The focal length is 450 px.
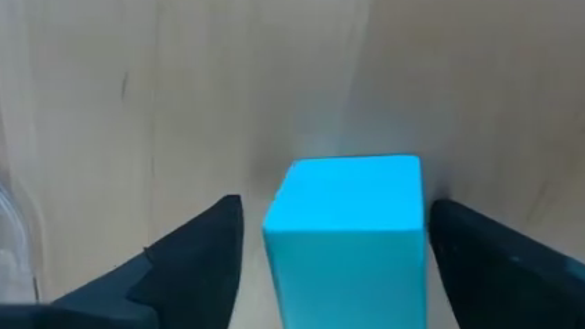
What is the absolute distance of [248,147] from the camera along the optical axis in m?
0.108

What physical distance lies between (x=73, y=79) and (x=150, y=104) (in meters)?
0.021

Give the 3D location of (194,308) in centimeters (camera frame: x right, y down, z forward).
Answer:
(-1.6, 2.4, 7.4)

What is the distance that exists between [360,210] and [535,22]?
48 mm

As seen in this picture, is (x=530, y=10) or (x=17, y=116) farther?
(x=17, y=116)

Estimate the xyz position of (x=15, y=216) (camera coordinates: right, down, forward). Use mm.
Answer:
(-84, 16, 137)

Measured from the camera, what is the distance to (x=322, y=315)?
0.089 meters

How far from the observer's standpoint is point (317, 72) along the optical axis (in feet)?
0.316

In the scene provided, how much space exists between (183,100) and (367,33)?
0.151ft

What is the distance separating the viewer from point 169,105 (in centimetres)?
10.8

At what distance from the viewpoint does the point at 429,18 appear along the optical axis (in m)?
0.086

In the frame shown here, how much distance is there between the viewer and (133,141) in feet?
0.378

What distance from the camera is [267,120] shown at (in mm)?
104

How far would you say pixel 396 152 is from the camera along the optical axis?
0.100 m

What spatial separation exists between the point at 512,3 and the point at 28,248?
149 millimetres

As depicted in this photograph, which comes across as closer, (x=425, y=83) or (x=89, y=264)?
(x=425, y=83)

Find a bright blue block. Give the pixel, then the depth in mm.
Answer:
[345, 264], 82 mm

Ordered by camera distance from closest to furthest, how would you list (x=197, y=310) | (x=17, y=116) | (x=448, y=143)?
(x=197, y=310) < (x=448, y=143) < (x=17, y=116)
